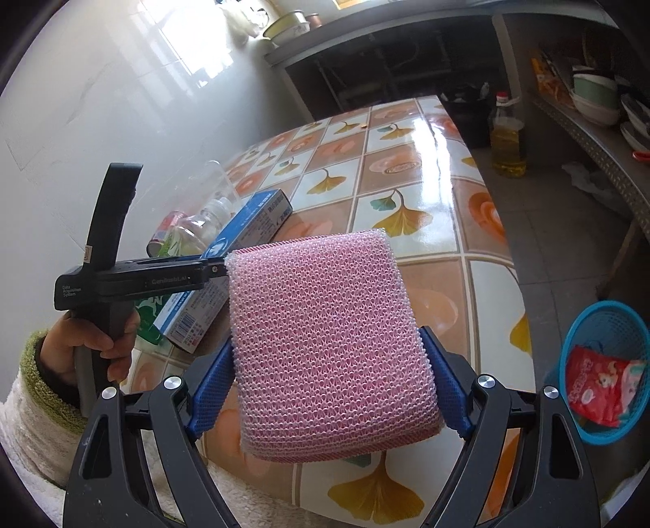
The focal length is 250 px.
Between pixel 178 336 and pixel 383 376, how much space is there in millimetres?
179

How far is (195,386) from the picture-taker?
0.224 feet

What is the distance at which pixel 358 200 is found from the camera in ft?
0.819

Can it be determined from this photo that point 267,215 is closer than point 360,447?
No

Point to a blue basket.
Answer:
[605, 365]

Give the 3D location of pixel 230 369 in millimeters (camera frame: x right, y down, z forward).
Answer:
(-42, 41, 90)

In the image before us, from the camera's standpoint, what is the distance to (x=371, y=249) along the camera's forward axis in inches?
4.47

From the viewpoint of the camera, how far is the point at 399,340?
0.298 feet

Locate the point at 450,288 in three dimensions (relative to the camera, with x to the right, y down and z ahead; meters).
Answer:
(0.074, 0.013, 0.146)

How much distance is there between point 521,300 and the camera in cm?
13.2

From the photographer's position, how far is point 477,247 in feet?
0.518

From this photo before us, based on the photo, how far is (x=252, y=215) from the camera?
0.250 m

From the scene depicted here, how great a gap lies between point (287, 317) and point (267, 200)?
0.197m

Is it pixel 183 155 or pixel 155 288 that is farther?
pixel 183 155

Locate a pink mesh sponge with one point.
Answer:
(325,341)

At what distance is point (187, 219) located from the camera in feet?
0.971

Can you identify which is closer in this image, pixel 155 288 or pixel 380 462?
pixel 380 462

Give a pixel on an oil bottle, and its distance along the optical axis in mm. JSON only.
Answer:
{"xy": [507, 137], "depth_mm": 670}

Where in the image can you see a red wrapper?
(597,390)

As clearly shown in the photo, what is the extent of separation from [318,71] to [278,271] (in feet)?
5.201

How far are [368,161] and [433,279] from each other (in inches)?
7.87
